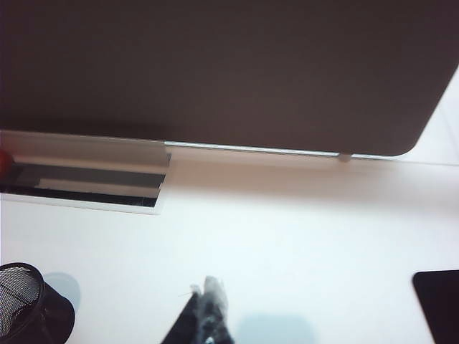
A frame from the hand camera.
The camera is 45.5 centimeters above the table.
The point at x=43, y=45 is 22.4 centimeters above the table.
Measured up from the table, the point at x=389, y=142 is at 6.3 centimeters.
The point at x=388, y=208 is 0.0 centimeters above the table.
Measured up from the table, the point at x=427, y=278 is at 0.0 centimeters.
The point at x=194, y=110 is 11.4 centimeters above the table.
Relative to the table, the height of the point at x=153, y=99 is 13.2 centimeters.
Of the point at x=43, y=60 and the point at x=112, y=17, the point at x=112, y=17 is higher.
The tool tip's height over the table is 35.9 centimeters.
